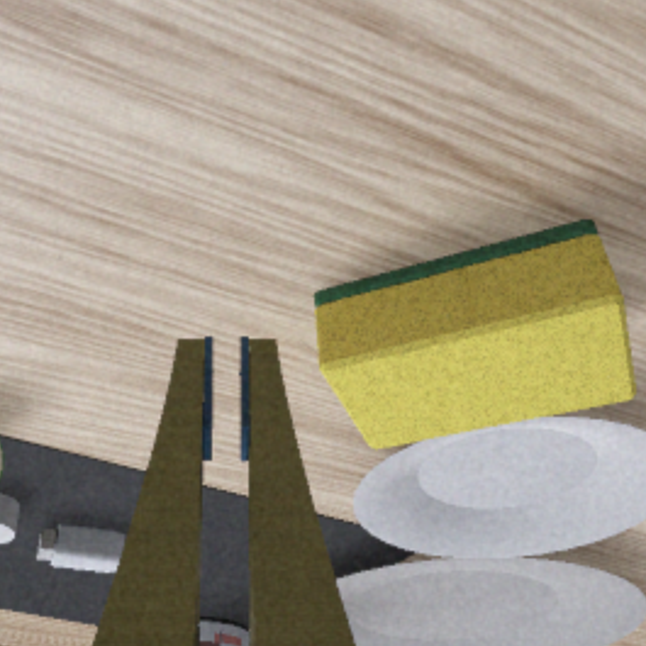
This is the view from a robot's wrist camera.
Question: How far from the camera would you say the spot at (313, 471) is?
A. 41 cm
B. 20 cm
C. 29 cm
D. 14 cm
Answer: A

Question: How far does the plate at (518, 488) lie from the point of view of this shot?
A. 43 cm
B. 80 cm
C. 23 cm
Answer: A

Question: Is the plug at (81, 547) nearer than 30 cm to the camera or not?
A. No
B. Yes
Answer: A

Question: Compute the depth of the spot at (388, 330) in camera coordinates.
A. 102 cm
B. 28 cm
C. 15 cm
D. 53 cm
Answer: B

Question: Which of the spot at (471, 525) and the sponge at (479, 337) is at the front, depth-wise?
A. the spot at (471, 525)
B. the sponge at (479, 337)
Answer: B

